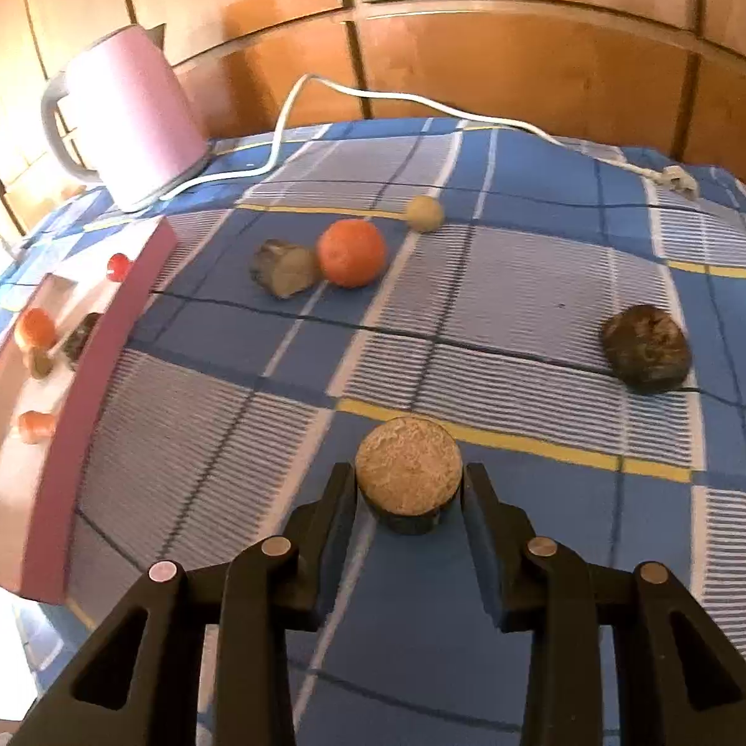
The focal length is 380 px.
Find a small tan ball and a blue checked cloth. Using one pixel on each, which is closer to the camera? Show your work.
Small tan ball: at (424, 213), depth ≈ 23.5 cm
Blue checked cloth: at (182, 488), depth ≈ 14.8 cm
Comparison: 14.8 < 23.5
Answer: blue checked cloth
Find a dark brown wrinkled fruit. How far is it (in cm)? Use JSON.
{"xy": [646, 348], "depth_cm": 14.8}
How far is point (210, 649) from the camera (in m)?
0.102
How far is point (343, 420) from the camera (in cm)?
16.6
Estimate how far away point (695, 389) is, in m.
0.155
